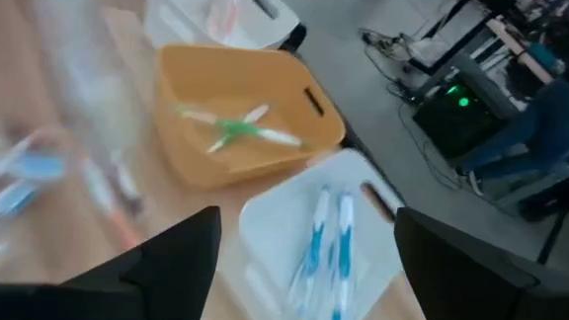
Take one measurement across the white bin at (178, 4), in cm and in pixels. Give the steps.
True span ≈ 22.2 cm
Edges: (144, 17), (296, 17)
Span in the image = 296 - 144 = 152 px
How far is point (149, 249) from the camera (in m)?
0.073
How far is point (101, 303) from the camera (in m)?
0.047
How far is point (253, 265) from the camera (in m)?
0.253
